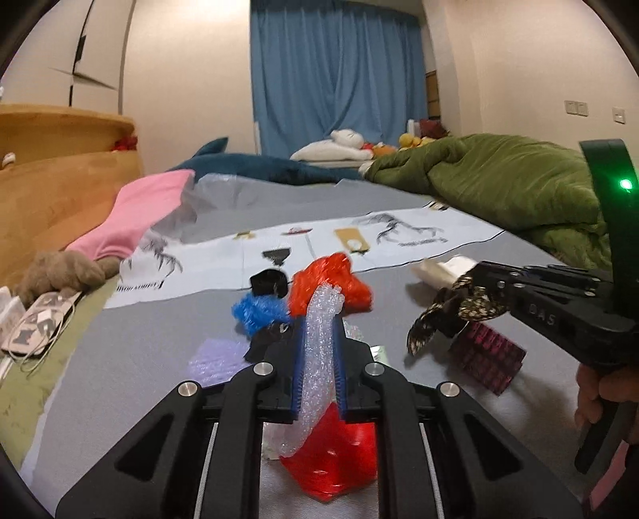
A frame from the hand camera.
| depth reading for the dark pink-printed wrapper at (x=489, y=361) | 180 millimeters |
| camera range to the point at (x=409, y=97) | 1825 millimeters |
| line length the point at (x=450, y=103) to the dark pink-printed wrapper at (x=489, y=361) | 1971 millimeters |
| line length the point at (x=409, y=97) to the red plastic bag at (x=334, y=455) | 2521 millimeters |
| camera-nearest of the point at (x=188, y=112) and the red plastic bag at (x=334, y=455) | the red plastic bag at (x=334, y=455) |
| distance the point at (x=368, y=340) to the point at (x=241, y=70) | 1411 millimeters |
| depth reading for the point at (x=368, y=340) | 258 millimeters |
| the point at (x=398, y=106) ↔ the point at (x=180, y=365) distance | 2321 millimeters |
